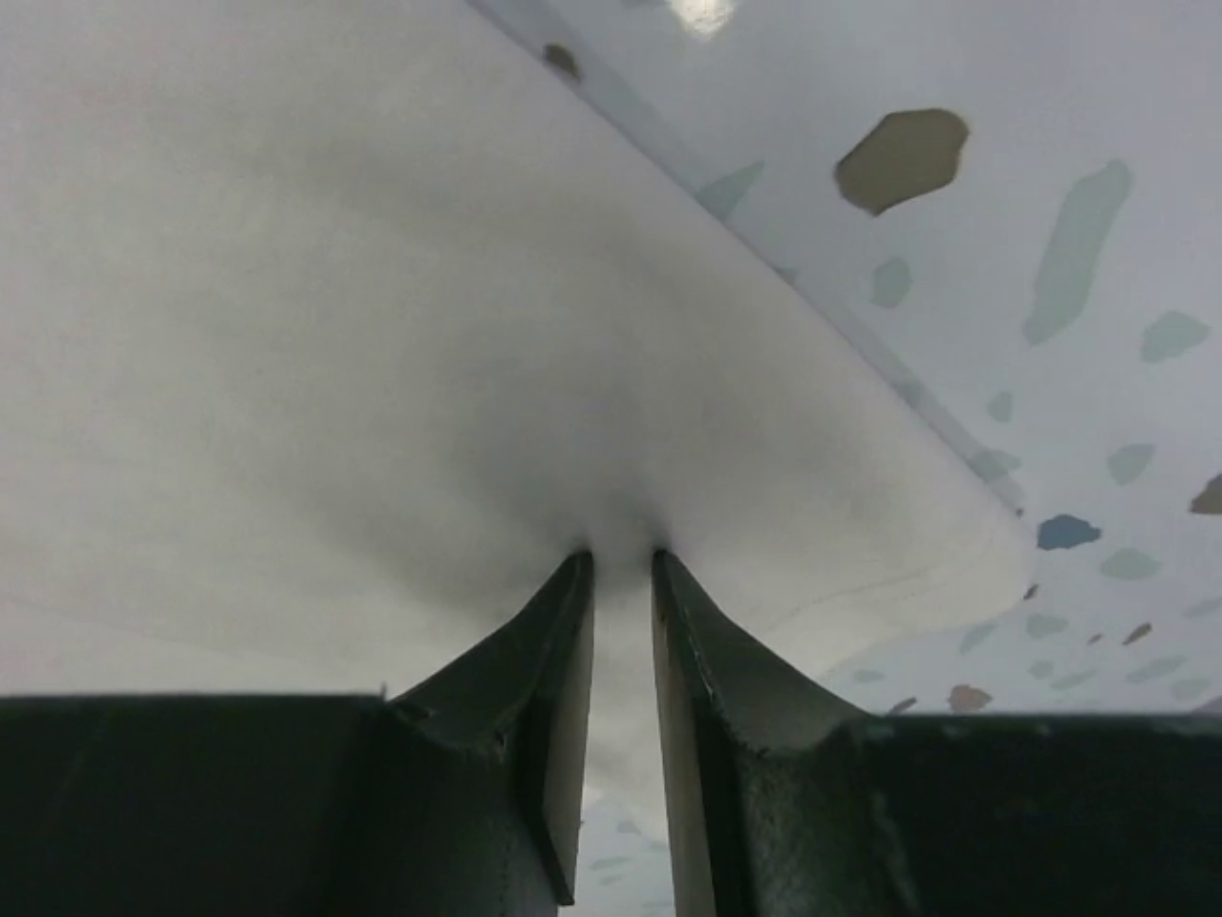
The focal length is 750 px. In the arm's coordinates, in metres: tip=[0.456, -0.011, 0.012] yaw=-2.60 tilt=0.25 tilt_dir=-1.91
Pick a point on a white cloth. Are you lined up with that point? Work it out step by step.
White cloth: pixel (371, 335)
Spot straight below the gripper: (619, 560)
Offset right in the picture ≈ -0.036 m
Offset up in the picture ≈ 0.056 m
Picture right, in the arm's axes = (cos(yaw), sin(yaw)) = (cos(-2.60), sin(-2.60)) = (-0.857, -0.516)
Picture up, in the arm's axes = (-sin(yaw), cos(yaw)) = (0.516, -0.857)
Move = offset right × picture right + offset up × picture up = -0.036 × (-0.857, -0.516) + 0.056 × (0.516, -0.857) = (0.060, -0.029) m
Goal = tip + move = (0.456, -0.011) + (0.060, -0.029) = (0.516, -0.040) m
Length of the move = √(0.060² + (-0.029)²) = 0.067 m
Lined up (within 0.02 m)? 0.067 ≥ 0.02, so no
